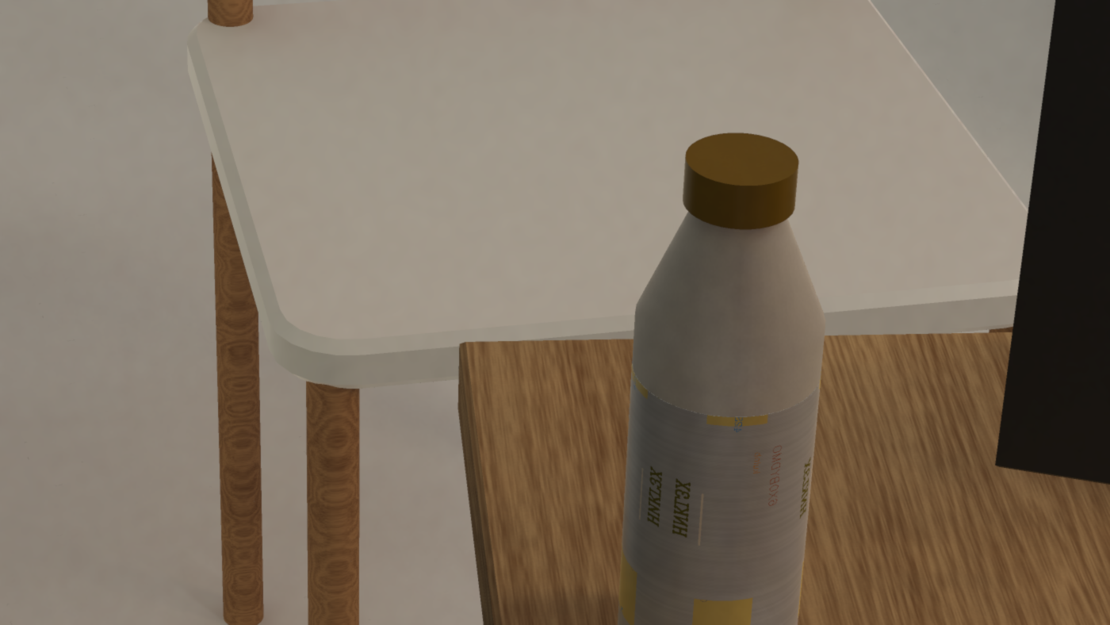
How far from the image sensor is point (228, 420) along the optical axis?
2027 mm

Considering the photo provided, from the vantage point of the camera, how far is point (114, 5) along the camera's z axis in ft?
9.759

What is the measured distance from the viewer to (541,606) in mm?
897

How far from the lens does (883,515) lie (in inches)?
37.17

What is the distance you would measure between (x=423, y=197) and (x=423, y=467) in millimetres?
624

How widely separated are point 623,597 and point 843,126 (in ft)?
3.136

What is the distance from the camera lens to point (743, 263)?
0.801 metres

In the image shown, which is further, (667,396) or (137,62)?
(137,62)

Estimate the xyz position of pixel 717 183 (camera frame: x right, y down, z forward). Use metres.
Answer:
(0.042, -0.034, 0.791)

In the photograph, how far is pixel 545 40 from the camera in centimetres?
187.7

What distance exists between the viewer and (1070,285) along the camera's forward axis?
29.59 inches

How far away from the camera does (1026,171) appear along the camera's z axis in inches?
107.91

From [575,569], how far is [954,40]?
212.2 cm

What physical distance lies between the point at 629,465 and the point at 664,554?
2.6 cm

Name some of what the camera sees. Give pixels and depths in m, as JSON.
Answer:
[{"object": "bottle", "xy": [723, 401], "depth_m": 0.811}]

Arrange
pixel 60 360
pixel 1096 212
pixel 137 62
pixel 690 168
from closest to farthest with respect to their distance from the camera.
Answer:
pixel 1096 212 < pixel 690 168 < pixel 60 360 < pixel 137 62

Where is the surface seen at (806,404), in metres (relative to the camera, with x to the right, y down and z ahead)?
(0.068, 0.025, 0.824)

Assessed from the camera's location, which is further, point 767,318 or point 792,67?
point 792,67
